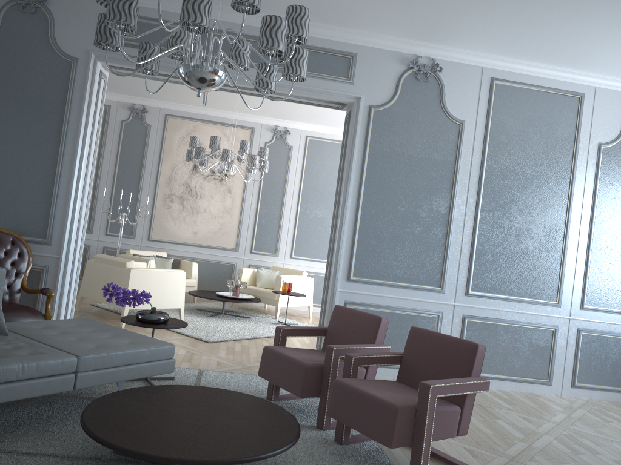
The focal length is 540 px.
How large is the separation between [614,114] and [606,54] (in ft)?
2.30

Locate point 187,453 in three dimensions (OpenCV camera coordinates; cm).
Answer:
(-42, 79, 185)

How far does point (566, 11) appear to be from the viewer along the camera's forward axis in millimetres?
3557

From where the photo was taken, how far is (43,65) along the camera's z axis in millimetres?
4066

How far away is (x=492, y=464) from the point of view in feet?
9.09

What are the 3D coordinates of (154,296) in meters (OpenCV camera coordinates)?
(-1.54, 0.73, 5.30)

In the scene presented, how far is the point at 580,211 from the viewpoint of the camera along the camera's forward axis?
4596 mm

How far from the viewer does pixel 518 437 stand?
326 centimetres

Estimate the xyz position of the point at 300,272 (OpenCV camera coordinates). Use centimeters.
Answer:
(-14, 67, 727)

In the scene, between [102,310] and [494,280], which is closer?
[494,280]

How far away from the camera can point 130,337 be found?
2.95 metres

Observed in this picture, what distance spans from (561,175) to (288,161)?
4.19 metres

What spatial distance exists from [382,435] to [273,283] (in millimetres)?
4964

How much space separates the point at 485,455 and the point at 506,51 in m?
3.07

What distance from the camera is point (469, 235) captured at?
446cm

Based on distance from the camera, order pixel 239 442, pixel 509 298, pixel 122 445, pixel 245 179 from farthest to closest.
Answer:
1. pixel 245 179
2. pixel 509 298
3. pixel 239 442
4. pixel 122 445

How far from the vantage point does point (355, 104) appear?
4376 mm

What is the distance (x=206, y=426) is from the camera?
2.12 m

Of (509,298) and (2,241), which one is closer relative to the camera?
(2,241)

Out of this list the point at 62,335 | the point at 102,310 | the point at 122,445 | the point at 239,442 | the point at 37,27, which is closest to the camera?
the point at 122,445

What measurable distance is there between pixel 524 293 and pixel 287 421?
9.59 feet

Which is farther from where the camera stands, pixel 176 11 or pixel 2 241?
pixel 176 11

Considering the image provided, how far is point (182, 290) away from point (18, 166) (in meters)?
2.10
